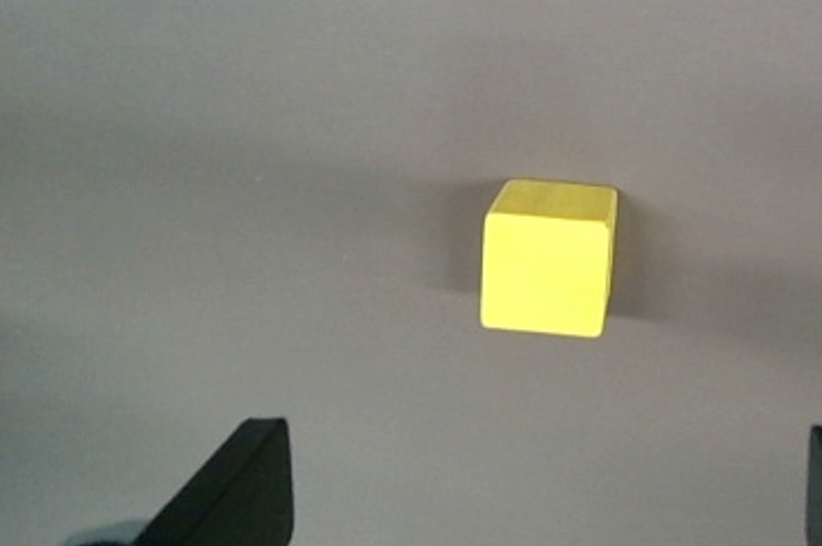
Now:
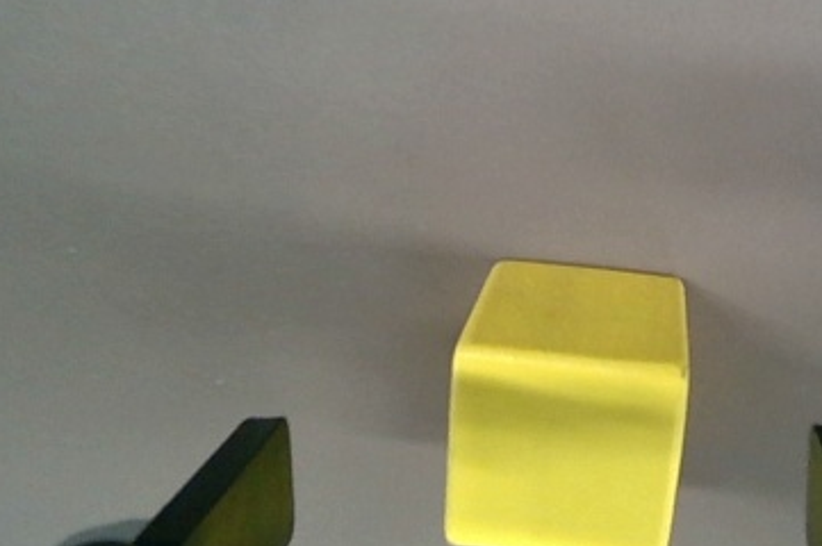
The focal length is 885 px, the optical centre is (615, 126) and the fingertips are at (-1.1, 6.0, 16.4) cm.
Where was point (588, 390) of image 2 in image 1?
[557, 234]
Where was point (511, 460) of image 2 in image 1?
[517, 275]
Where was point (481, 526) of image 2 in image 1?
[502, 313]
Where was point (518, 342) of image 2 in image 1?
[519, 211]
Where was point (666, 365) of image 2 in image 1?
[598, 222]
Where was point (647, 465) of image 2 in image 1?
[590, 274]
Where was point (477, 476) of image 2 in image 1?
[498, 284]
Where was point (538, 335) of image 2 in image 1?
[530, 209]
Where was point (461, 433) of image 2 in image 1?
[490, 259]
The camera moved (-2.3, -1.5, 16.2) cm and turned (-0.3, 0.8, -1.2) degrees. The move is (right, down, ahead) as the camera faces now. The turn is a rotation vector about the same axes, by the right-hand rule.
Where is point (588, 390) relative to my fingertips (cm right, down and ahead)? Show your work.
Same point in image 1: (557, 234)
Lens distortion: small
Without the rotation = (557, 234) rotated by (0.3, -0.8, 1.2) degrees = (542, 228)
Disparity in y = 228 − 390 = -162 px
Pixels from centre = 228 − 126 = 102 px
Depth = (focal length × move down − pixels from centre × move ahead) / disparity = (885 × (-1.5) − 102 × 16.2) / (-162) = (-1327.5 − 1652.4) / (-162) = -2979.9 / (-162) = 18.4 cm
Right of the camera = (x − centre x) × depth / focal length = (588 − 615) × 18.4 / 885 = -0.6 cm
Down from the camera = (y − centre y) × depth / focal length = (390 − 126) × 18.4 / 885 = 5.5 cm
From the fingertips = (right, down, depth) − fingertips = (-0.6, 5.5, 18.4) − (-1.1, 6.0, 16.4) = (0.5, -0.5, 2.0) cm
Between the fingers? no
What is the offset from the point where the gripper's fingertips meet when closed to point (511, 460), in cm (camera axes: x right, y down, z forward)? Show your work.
Same point in image 1: (517, 275)
Lens distortion: small
Without the rotation = (517, 275) rotated by (0.3, -0.8, 1.2) degrees = (502, 268)
Disparity in y = 268 − 460 = -192 px
Pixels from centre = 268 − 126 = 142 px
Depth = (focal length × move down − pixels from centre × move ahead) / disparity = (885 × (-1.5) − 142 × 16.2) / (-192) = (-1327.5 − 2300.4) / (-192) = -3627.9 / (-192) = 18.9 cm
Right of the camera = (x − centre x) × depth / focal length = (511 − 615) × 18.9 / 885 = -2.2 cm
Down from the camera = (y − centre y) × depth / focal length = (460 − 126) × 18.9 / 885 = 7.1 cm
From the fingertips = (right, down, depth) − fingertips = (-2.2, 7.1, 18.9) − (-1.1, 6.0, 16.4) = (-1.1, 1.1, 2.5) cm
Between the fingers? no
